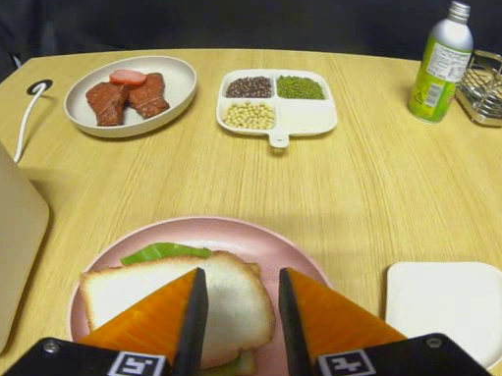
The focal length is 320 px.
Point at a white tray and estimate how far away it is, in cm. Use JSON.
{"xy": [306, 117], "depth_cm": 41.3}
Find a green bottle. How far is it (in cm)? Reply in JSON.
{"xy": [451, 43], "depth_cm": 33.3}
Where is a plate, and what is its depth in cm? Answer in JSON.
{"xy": [176, 70], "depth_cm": 50.4}
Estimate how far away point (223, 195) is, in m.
0.325
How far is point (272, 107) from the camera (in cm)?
43.0
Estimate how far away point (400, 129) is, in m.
0.411
